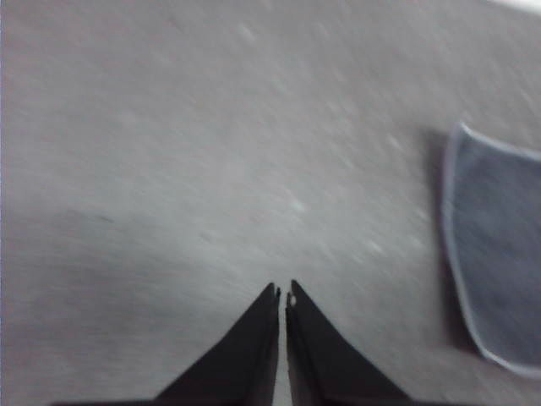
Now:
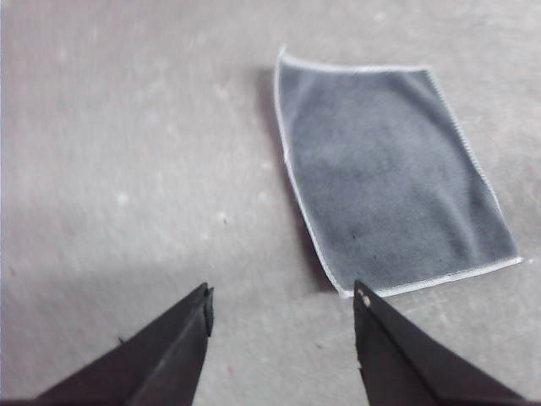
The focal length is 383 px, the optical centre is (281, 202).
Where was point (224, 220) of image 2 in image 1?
[376, 251]
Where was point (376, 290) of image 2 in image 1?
[512, 364]
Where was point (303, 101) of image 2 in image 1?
[466, 167]
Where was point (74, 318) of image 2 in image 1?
[244, 288]
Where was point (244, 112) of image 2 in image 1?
[411, 163]
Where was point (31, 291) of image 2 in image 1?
[218, 255]
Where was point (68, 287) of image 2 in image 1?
[245, 262]
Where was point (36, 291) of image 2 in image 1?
[221, 256]
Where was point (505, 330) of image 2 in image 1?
out of view
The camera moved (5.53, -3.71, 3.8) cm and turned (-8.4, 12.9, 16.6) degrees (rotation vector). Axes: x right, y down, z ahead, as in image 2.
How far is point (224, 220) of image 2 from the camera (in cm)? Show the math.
Match in image 1: (376, 251)
Lens distortion: small
Corrected for the turn = (376, 251) rotated by (8.4, -12.9, -16.6) degrees = (290, 179)
Shift in x = 290 - 224 = 66 px
Pixels from centre = 290 - 281 = 9 px
Depth = (focal length · move right - pixels from centre · move ahead) / shift = (383 · 5.53 - 9 · 3.8) / 66 = (2117.99 - 34.2) / 66 = 2083.79 / 66 = 31.6 cm
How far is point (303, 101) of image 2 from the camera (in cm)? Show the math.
Match in image 1: (466, 167)
Lens distortion: small
Corrected for the turn = (466, 167) rotated by (8.4, -12.9, -16.6) degrees = (349, 77)
Shift in x = 349 - 303 = 46 px
Pixels from centre = 349 - 281 = 68 px
Depth = (focal length · move right - pixels from centre · move ahead) / shift = (383 · 5.53 - 68 · 3.8) / 46 = (2117.99 - 258.4) / 46 = 1859.59 / 46 = 40.4 cm
